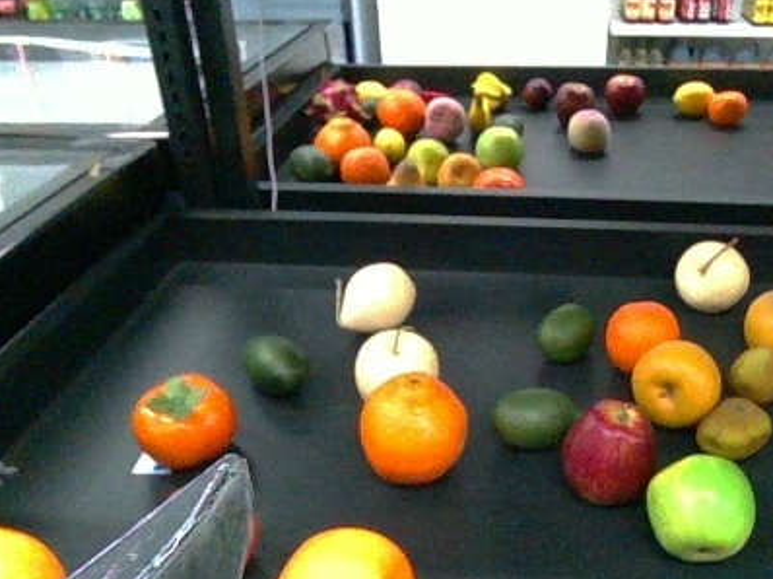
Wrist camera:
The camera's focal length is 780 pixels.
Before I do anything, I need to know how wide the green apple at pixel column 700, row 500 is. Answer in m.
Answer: Approx. 0.082 m.
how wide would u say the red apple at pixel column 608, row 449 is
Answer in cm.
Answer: Approx. 8.1 cm.
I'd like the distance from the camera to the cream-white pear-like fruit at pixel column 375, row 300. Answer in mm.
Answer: Approx. 886 mm.
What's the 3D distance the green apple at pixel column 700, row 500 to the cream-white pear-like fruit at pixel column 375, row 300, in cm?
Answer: Approx. 44.5 cm.
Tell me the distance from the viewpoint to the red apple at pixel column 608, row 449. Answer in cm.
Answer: Approx. 64.7 cm.
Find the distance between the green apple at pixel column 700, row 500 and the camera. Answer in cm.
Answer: Approx. 59.1 cm.
